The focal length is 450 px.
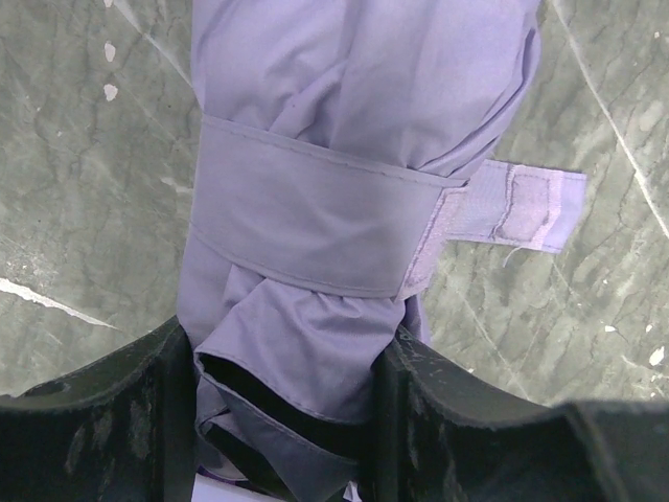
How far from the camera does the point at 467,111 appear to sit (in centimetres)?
9.1

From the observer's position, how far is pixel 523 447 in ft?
0.156

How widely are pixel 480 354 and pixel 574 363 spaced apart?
4.2cm

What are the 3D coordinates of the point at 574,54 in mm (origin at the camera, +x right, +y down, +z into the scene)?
(77, -63, 149)

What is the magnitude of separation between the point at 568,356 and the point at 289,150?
5.98 inches

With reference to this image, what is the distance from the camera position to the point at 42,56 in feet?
0.395

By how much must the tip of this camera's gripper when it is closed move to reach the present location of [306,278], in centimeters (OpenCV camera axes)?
(0.9, -1.2, -5.2)

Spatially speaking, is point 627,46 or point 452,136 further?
point 627,46

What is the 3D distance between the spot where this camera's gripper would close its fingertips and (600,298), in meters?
0.121

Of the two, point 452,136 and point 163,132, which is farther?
point 163,132

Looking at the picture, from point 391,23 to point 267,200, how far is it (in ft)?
0.134

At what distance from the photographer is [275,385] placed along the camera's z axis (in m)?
0.093

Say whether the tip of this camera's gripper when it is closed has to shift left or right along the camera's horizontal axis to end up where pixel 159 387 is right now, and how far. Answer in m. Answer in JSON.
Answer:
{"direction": "left", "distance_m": 0.021}

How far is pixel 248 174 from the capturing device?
9.5cm

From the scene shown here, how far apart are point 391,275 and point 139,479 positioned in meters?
0.064

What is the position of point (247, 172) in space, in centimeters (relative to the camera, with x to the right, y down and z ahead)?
(-1.9, -1.7, 9.5)

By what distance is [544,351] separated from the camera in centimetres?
18.2

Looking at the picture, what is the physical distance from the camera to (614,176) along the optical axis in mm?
165

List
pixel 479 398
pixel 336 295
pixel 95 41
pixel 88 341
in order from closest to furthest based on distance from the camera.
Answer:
pixel 479 398 → pixel 336 295 → pixel 95 41 → pixel 88 341

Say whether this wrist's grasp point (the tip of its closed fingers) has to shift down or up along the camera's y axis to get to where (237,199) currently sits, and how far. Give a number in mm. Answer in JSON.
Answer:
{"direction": "up", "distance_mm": 30}

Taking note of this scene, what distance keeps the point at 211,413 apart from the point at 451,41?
9.1cm

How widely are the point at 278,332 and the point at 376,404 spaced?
1.27 inches

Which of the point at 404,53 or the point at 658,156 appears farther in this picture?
the point at 658,156

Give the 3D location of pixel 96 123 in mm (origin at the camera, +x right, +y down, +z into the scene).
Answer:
(-70, -37, 128)

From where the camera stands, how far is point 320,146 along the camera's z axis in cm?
9.0

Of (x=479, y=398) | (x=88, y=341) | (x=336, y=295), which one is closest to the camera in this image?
(x=479, y=398)

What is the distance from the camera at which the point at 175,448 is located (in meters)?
0.104
